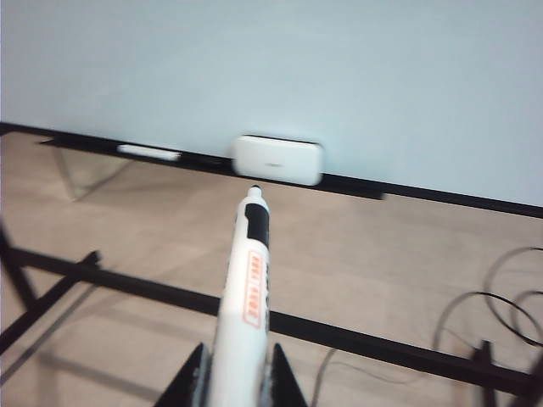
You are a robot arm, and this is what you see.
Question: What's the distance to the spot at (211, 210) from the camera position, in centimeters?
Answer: 170.2 centimeters

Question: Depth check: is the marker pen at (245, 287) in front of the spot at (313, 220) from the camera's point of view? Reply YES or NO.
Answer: YES

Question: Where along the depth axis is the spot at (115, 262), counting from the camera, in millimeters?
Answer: 1439 millimeters

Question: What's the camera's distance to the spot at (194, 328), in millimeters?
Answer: 1177 millimeters

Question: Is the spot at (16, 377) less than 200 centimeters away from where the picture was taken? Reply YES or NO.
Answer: YES

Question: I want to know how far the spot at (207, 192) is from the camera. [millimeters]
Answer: 1832 millimeters

